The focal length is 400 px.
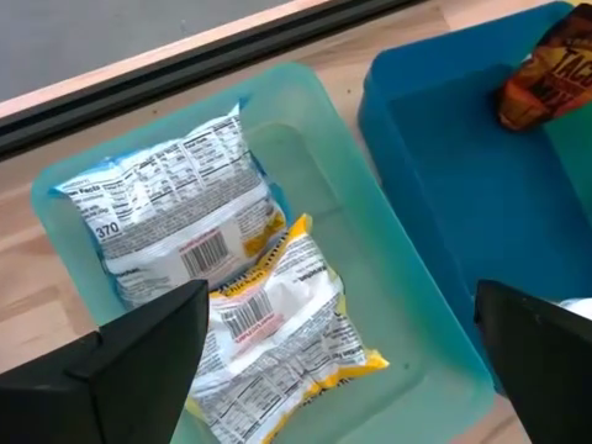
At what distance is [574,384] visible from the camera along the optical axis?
7.1 cm

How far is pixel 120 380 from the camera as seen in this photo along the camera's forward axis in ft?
0.217

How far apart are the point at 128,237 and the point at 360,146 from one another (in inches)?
7.52

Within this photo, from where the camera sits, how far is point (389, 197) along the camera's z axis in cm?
31.9

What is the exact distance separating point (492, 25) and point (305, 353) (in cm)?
26.2

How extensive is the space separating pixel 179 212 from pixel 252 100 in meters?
0.105

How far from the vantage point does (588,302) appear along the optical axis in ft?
0.691

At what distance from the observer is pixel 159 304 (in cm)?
8.9

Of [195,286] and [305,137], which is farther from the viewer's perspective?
[305,137]

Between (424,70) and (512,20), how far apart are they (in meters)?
0.068

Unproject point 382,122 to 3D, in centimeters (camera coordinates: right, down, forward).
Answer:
(5.9, -6.7, 27.0)

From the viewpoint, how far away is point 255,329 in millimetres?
227

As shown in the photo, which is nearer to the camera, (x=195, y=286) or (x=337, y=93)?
(x=195, y=286)

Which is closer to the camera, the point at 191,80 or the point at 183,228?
the point at 183,228

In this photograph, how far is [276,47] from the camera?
1.062 ft

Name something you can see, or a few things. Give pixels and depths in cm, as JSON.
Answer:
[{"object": "orange taco packet", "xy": [571, 62], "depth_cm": 27.6}]

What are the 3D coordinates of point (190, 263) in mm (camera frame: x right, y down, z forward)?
(-65, 25, 248)

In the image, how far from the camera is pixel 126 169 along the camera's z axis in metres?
0.233
